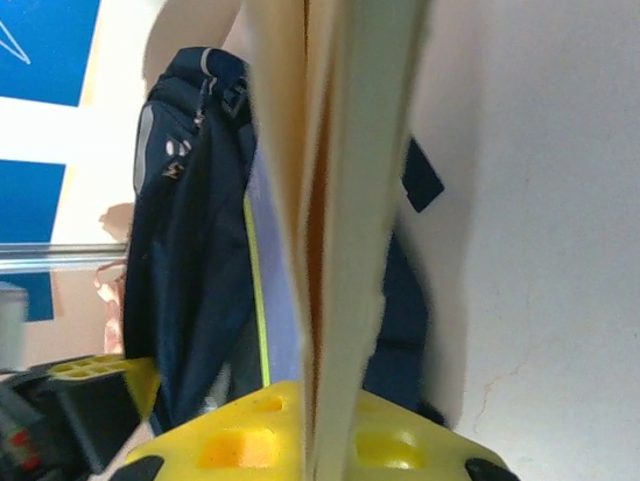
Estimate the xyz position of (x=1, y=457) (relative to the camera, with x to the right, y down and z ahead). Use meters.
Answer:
(-0.154, 0.105, 0.214)

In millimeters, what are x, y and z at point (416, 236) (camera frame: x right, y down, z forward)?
(63, -3, 301)

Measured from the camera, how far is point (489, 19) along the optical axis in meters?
0.26

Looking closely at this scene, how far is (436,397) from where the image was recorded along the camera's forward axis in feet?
0.95

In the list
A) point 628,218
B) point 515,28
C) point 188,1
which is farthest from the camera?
point 188,1

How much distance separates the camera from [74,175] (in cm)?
71.2

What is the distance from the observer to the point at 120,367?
274 millimetres

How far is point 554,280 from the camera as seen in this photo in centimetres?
23.1

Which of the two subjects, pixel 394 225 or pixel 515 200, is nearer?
pixel 515 200

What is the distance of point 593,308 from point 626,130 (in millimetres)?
82

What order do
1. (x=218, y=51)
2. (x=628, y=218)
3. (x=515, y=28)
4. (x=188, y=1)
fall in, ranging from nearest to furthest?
(x=628, y=218) → (x=515, y=28) → (x=218, y=51) → (x=188, y=1)

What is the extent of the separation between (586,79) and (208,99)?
289 millimetres

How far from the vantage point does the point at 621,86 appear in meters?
0.21

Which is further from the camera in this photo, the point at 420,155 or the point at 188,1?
the point at 188,1

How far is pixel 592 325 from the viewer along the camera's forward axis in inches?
8.53

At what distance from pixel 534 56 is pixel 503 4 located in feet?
0.13

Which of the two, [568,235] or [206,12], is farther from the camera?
[206,12]

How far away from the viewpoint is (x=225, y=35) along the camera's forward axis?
56.8 centimetres

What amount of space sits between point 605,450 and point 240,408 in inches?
8.23

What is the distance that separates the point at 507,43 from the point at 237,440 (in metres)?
0.25

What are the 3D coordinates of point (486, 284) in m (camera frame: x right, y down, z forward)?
(0.094, 0.025, 0.261)

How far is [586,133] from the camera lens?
8.58 inches

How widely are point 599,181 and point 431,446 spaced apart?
19.3 centimetres
